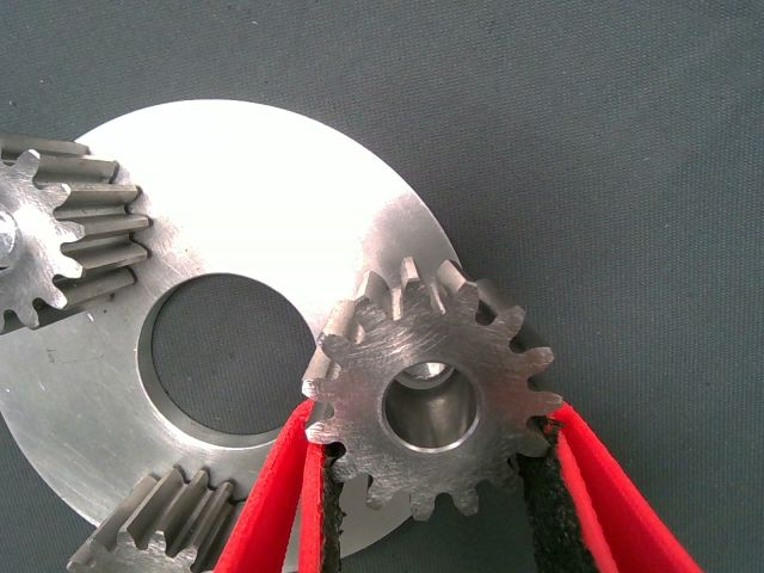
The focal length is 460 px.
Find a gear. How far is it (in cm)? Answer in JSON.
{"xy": [423, 387], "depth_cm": 9.3}
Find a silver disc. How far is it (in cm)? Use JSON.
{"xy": [258, 193], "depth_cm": 11.3}
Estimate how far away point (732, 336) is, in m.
0.127
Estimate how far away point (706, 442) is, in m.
0.134
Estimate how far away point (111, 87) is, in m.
0.115
